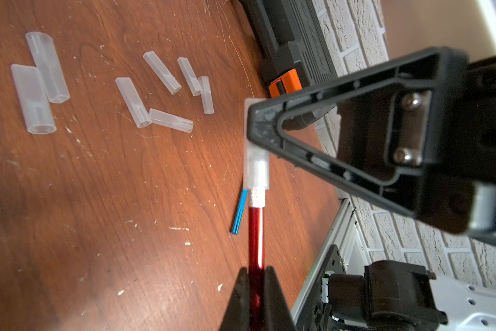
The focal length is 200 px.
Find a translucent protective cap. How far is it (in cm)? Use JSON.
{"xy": [40, 41], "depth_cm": 13.2}
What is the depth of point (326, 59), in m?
0.46
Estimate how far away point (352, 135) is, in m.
0.11
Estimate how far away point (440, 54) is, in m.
0.08
